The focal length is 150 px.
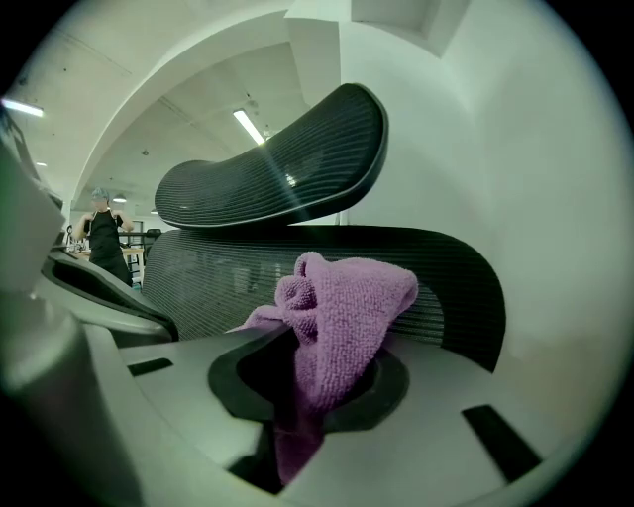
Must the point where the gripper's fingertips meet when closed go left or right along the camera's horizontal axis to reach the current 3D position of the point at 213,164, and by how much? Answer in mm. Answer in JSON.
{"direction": "left", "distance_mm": 165}

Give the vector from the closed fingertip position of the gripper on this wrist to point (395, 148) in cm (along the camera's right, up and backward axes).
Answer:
(9.8, 16.7, -3.0)

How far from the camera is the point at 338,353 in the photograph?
0.199 feet

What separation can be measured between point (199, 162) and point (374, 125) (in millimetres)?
313

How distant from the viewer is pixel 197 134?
227.0 cm

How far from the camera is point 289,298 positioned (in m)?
0.09

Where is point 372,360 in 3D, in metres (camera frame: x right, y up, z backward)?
(0.029, -0.055, -0.061)

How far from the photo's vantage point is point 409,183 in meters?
0.13

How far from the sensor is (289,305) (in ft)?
0.28

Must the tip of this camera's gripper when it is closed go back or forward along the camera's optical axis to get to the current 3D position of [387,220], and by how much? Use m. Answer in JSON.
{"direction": "forward", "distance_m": 0.028}

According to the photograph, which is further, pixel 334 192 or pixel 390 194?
pixel 390 194

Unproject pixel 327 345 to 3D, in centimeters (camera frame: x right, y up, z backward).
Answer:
(0.6, -4.4, -6.2)

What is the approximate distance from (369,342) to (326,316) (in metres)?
0.03

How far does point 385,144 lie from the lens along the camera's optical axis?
0.07 meters

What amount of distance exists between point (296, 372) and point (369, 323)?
2.46 inches

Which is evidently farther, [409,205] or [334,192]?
[409,205]

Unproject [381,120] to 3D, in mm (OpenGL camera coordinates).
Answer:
(38, 74, -65)

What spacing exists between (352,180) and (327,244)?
0.190 ft

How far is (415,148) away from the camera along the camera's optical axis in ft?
0.43

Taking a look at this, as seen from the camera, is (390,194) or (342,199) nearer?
(342,199)

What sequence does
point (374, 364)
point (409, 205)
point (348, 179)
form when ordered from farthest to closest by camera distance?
1. point (409, 205)
2. point (348, 179)
3. point (374, 364)

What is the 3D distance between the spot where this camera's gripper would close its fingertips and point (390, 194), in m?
0.14

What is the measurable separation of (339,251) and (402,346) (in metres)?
0.08

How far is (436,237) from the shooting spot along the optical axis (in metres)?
0.10

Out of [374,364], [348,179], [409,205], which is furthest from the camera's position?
[409,205]

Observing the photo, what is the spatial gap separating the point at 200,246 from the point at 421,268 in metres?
0.28

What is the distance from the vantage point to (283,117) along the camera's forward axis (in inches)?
86.98
